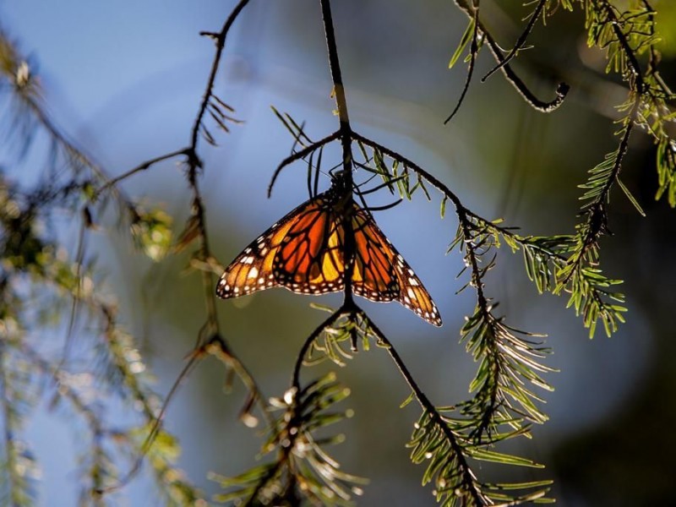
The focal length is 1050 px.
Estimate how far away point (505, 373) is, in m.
0.406
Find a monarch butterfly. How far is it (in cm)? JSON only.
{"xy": [324, 259], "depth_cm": 43.8}
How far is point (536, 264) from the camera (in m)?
0.420
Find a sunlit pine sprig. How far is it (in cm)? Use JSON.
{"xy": [497, 348], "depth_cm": 40.2}
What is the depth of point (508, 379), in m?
0.407
